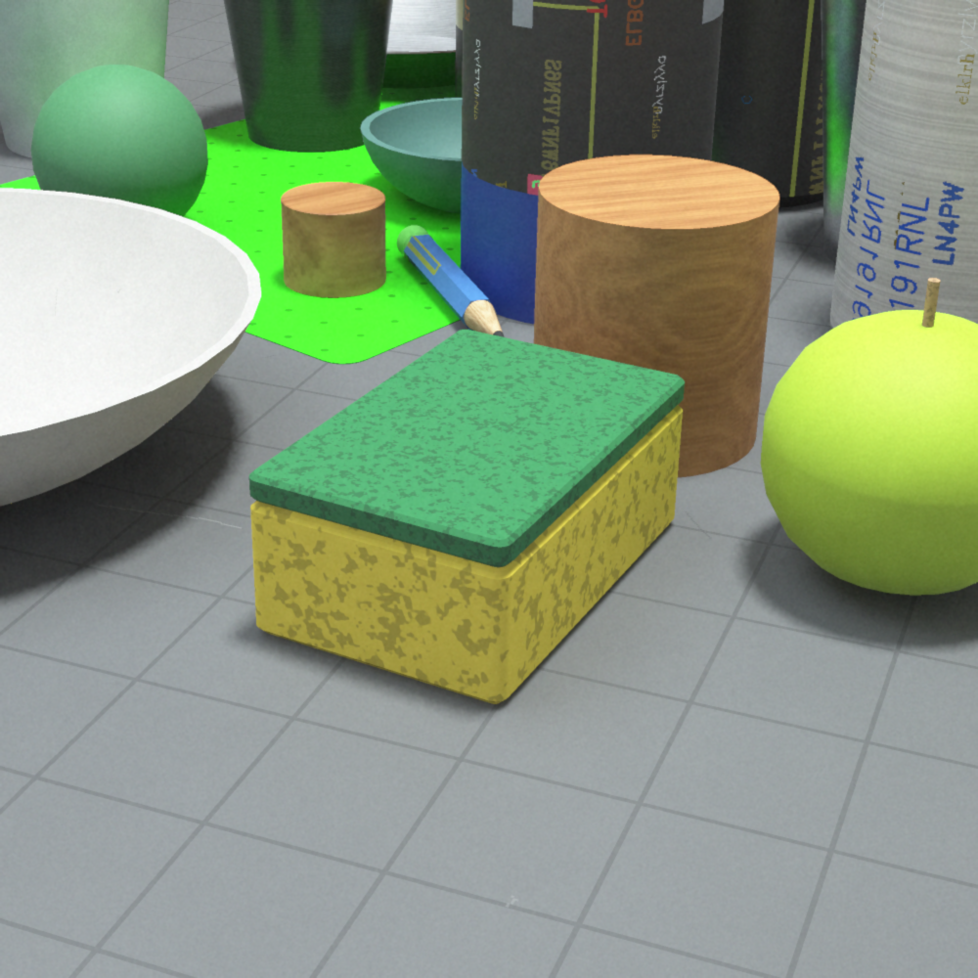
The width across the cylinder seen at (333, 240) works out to 3 cm.
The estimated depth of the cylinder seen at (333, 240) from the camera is 53 cm.
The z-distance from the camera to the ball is 55 cm.
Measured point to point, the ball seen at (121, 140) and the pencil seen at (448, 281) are 11 cm apart.
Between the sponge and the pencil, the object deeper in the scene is the pencil.
